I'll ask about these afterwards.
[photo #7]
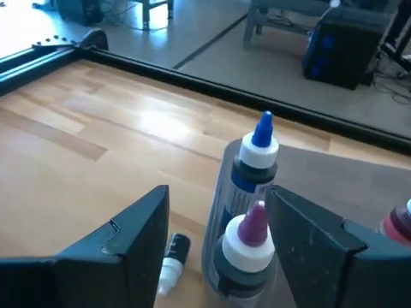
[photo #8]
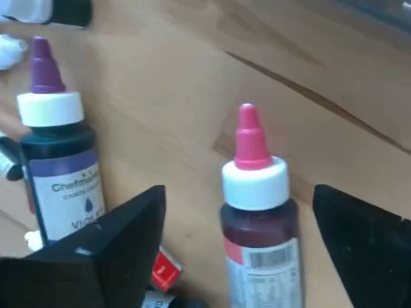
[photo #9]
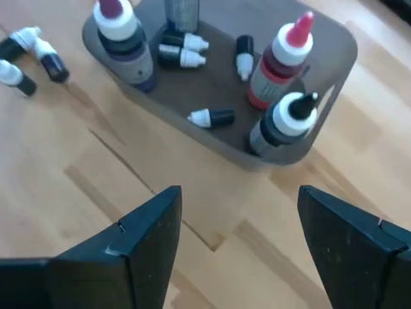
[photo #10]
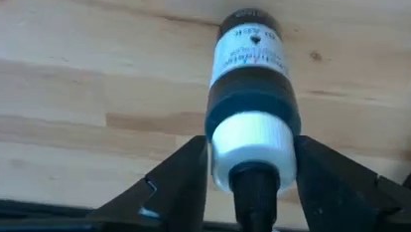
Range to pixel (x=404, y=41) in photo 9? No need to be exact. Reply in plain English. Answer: It's 1 foot away.
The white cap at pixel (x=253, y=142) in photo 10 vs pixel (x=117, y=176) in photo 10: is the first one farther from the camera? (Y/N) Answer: N.
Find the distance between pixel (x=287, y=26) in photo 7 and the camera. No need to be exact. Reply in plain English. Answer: Pixel (x=287, y=26) in photo 7 sits about 10 feet away.
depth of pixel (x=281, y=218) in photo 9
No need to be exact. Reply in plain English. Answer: Somewhere near 1 foot.
